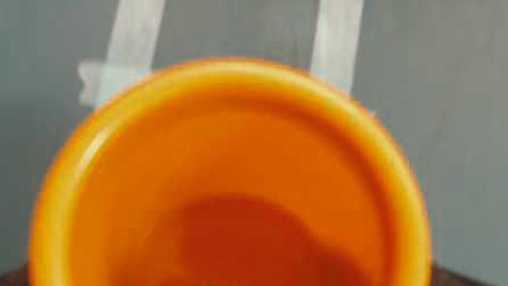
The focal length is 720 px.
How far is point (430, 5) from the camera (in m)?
0.200
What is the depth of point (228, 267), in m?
0.154
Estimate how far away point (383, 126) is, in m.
0.191
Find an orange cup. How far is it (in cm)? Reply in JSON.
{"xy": [231, 255], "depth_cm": 15.4}
